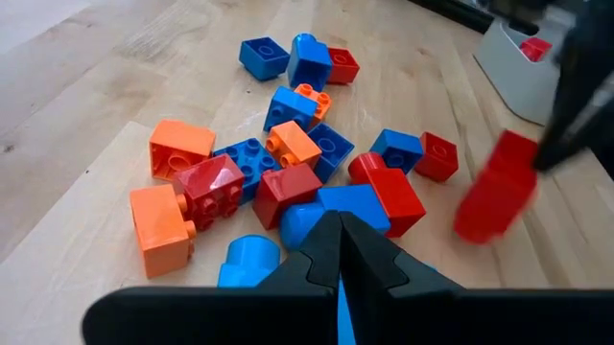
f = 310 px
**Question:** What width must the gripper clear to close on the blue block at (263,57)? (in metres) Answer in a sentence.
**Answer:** The blue block at (263,57) has a width of 0.039 m.

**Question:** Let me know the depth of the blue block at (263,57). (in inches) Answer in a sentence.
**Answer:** From where the picture was taken, the blue block at (263,57) is about 10.5 in away.

